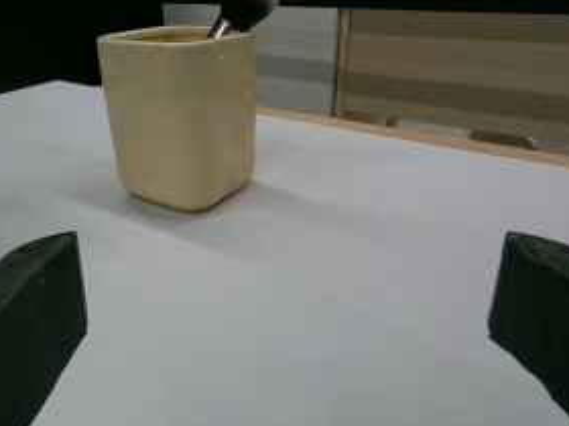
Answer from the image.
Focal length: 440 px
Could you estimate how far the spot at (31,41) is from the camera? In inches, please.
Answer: Around 40.2 inches.
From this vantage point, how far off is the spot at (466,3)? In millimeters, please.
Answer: Somewhere near 996 millimeters.
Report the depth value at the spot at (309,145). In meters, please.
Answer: Estimated at 0.419 meters.
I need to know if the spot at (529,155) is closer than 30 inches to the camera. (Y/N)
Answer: Y
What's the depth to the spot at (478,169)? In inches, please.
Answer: That's 14.7 inches.
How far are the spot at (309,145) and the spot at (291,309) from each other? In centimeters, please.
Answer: About 23.2 centimeters apart.
